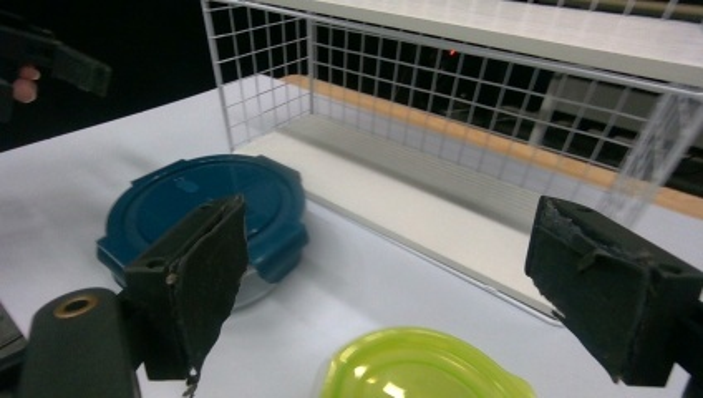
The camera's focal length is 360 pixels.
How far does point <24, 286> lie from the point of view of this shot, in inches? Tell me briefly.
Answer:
Roughly 11.6 in from the viewpoint.
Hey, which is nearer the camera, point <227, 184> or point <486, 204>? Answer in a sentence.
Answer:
Point <227, 184> is in front.
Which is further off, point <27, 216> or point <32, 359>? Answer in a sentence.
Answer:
Point <27, 216> is farther.
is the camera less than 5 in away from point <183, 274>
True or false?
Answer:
True.
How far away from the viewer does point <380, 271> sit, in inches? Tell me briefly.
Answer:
12.6 in, roughly.
